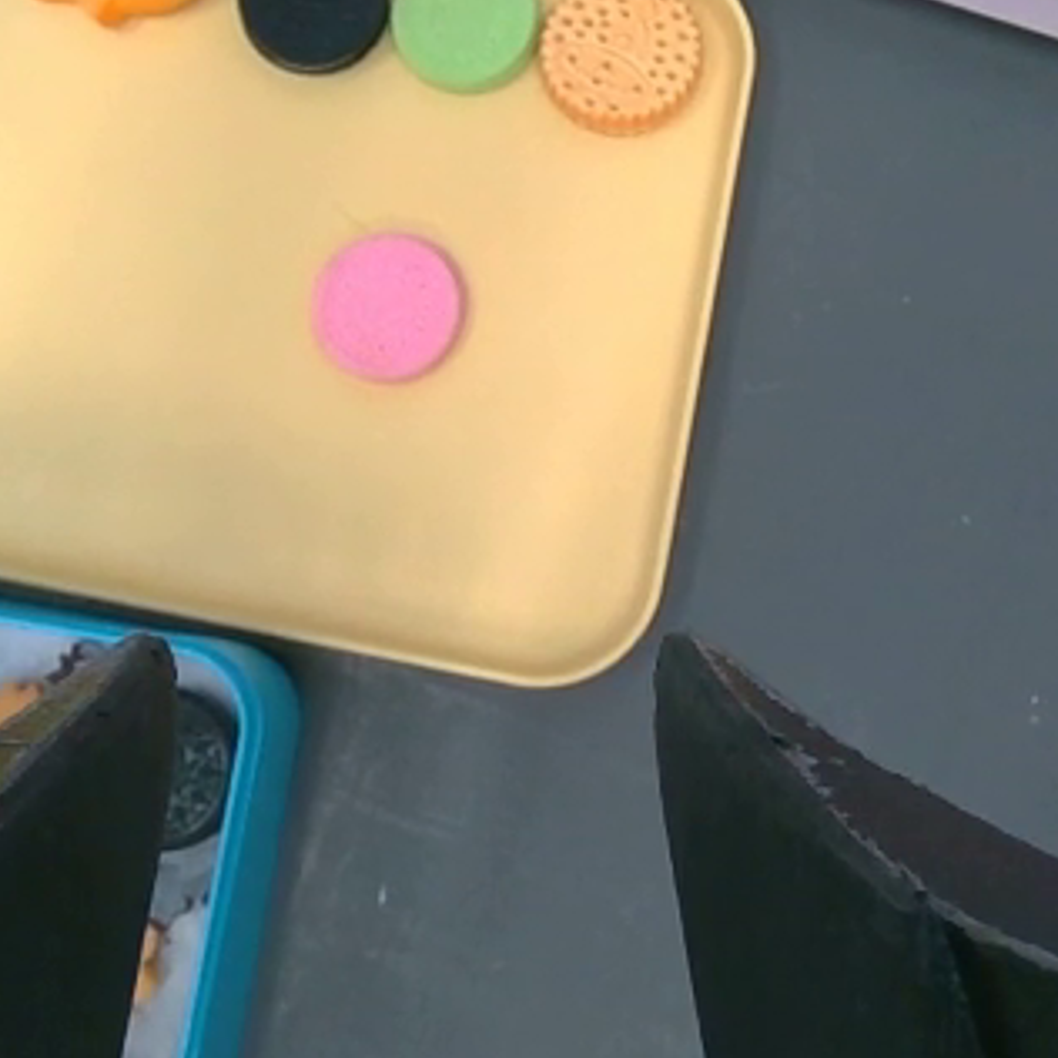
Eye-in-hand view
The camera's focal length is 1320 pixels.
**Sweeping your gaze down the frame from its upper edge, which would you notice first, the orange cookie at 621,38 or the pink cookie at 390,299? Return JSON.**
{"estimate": "the orange cookie"}

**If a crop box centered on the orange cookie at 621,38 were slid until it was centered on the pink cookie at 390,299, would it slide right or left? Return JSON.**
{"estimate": "left"}

